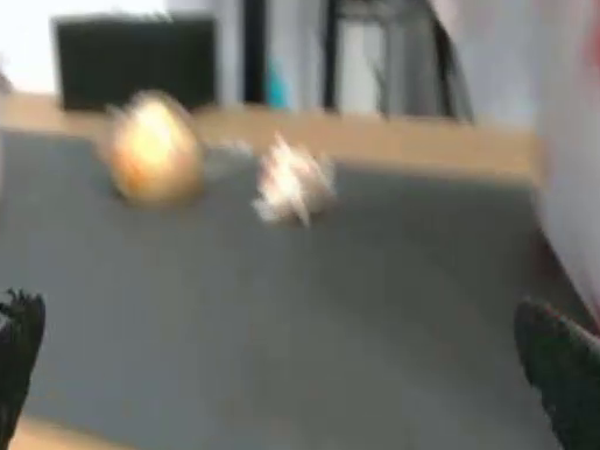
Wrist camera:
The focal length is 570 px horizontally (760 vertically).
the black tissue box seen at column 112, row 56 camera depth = 0.77 meters
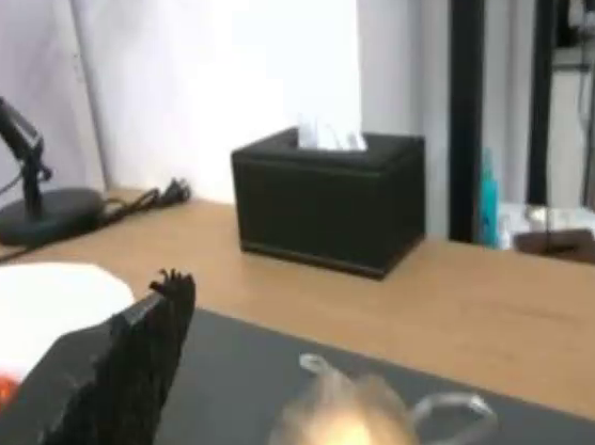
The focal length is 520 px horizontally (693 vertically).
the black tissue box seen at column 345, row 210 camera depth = 0.56 meters
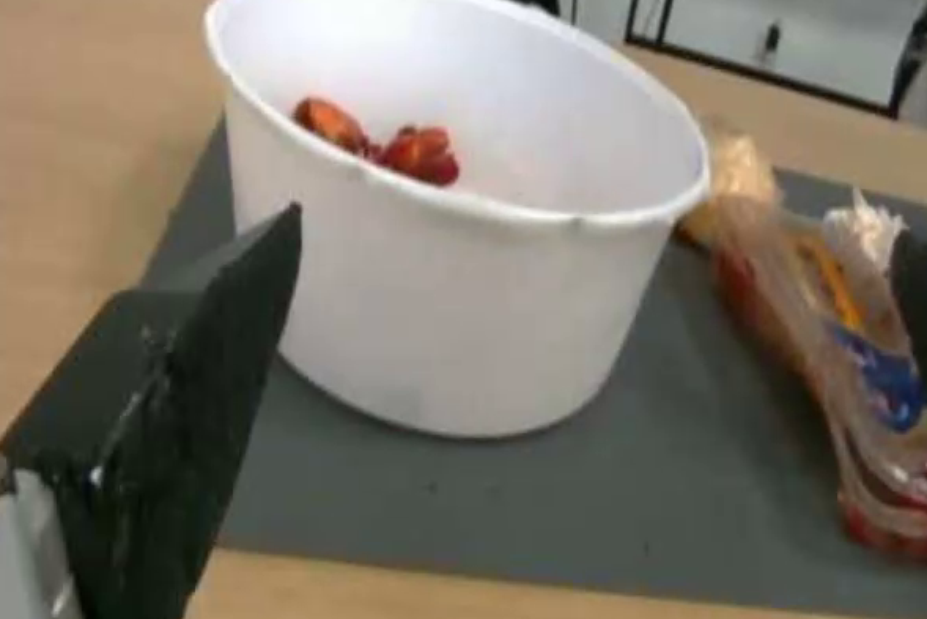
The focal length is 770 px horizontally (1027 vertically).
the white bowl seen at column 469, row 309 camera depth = 0.29 meters
